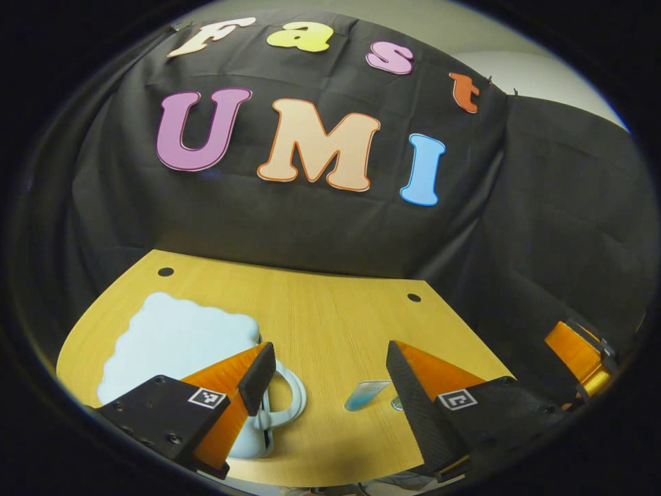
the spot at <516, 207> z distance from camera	63.4 cm.
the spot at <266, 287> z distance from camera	66.9 cm.
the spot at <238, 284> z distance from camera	64.6 cm.
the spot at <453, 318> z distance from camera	69.2 cm.
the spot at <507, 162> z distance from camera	66.0 cm.
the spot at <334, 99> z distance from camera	56.9 cm.
